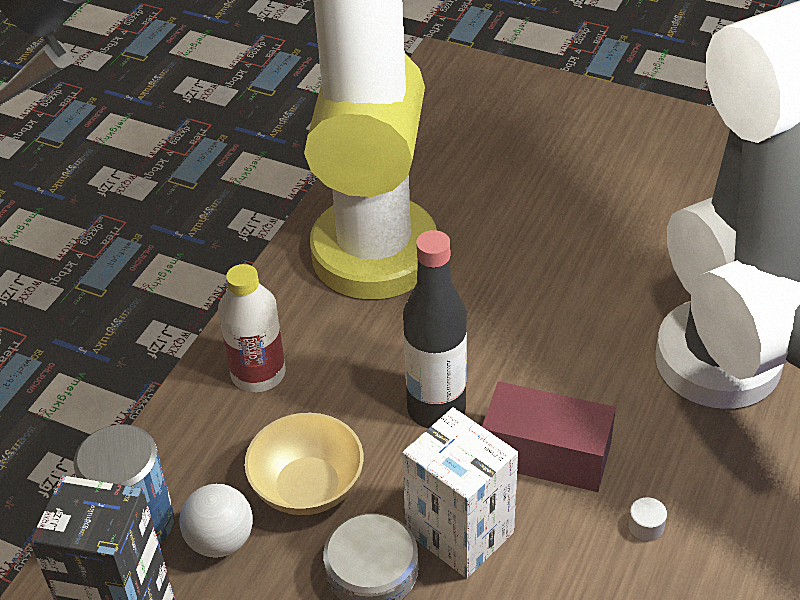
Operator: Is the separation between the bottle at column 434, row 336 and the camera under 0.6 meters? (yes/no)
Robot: No
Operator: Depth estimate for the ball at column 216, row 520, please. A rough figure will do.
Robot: 1.2 meters
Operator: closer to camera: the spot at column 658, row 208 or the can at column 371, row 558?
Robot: The can at column 371, row 558
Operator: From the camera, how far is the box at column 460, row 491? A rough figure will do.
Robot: 1.1 meters
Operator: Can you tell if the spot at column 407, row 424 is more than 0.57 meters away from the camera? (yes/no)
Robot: Yes
